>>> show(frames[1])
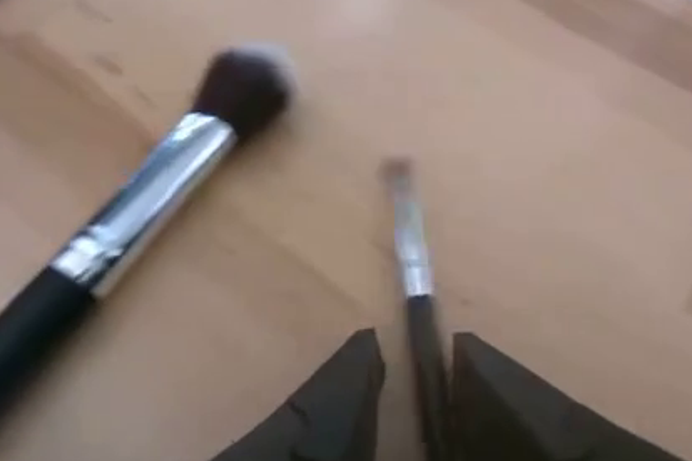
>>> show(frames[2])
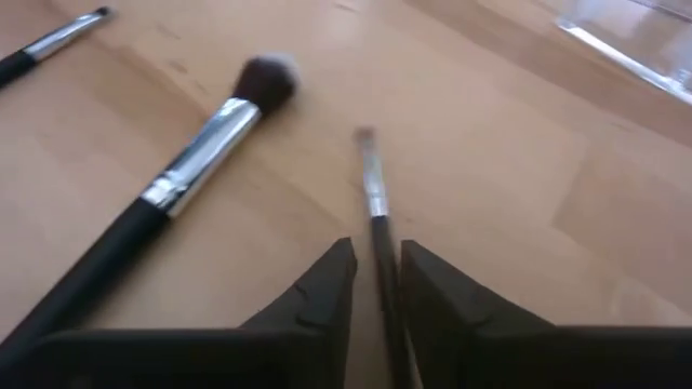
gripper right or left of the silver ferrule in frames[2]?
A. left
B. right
B.
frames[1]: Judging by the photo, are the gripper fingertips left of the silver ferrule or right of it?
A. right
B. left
A.
